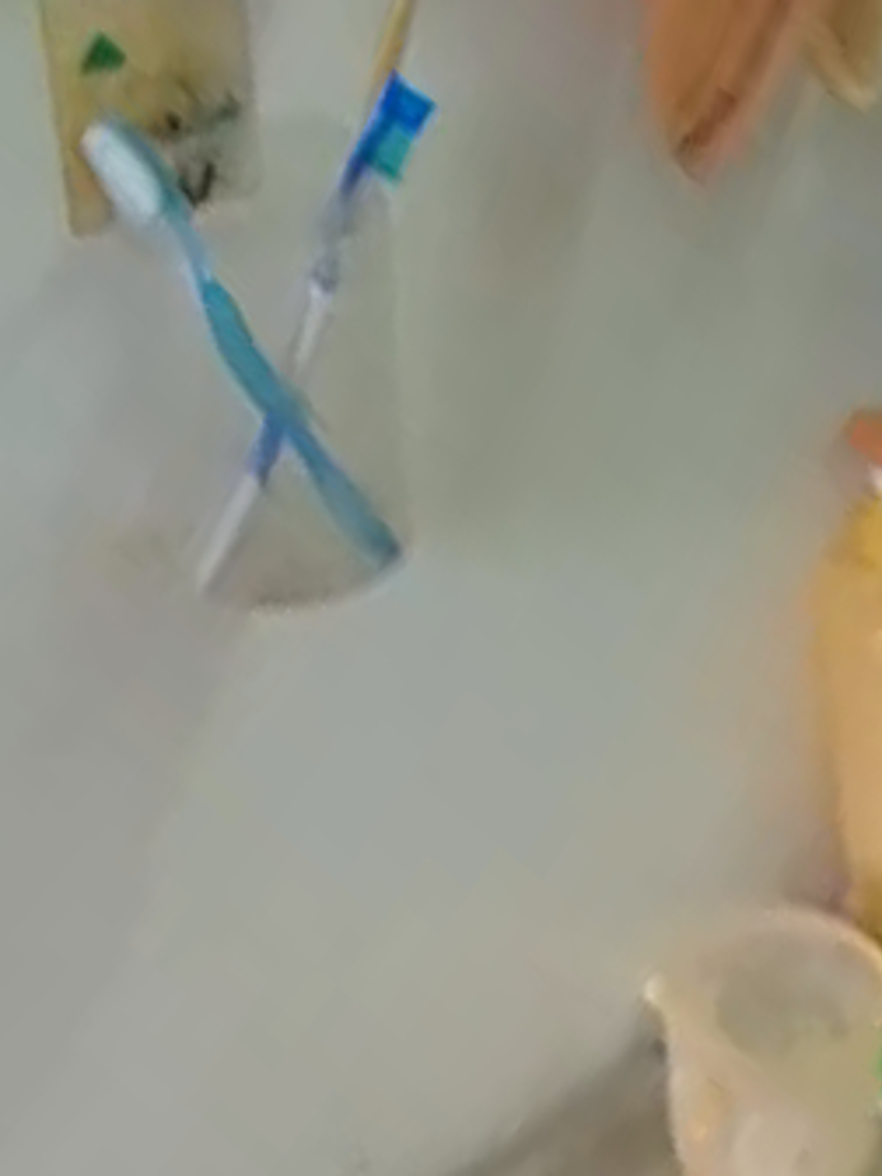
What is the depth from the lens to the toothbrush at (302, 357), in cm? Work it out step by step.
Edge pixels: (416, 85), (196, 580)
Actual size across the view ≈ 16.9 cm
Size in the image = √((416 - 196)² + (580 - 85)²) = 542 px
Focal length ≈ 2120 px
Distance = focal length × actual size / size in the image = 2120 × 16.9 / 542 = 66.1 cm
